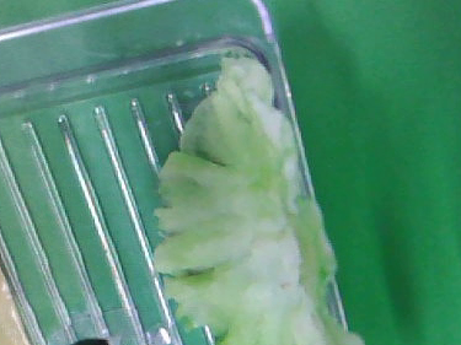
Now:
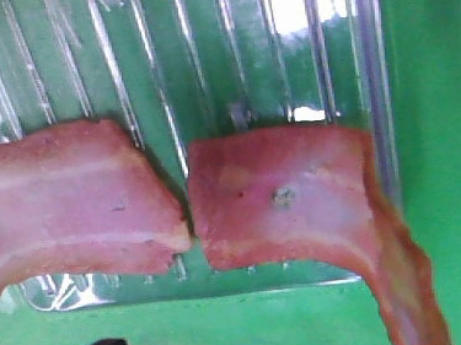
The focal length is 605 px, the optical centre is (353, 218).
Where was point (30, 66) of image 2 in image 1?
out of view
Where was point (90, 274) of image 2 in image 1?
out of view
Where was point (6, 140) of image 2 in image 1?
out of view
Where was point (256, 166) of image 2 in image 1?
out of view
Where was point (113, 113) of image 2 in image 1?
out of view
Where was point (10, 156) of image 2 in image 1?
out of view
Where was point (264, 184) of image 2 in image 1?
out of view
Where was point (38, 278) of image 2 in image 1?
out of view
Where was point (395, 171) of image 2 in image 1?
out of view
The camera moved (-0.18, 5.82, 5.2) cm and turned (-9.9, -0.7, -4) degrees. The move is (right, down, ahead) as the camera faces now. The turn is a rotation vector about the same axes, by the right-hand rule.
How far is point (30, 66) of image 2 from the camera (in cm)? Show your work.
Same point in image 1: out of view, so can't triangulate
Estimated depth ≈ 16.3 cm
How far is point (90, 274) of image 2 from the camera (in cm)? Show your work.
Same point in image 1: out of view, so can't triangulate
Estimated depth ≈ 19.1 cm
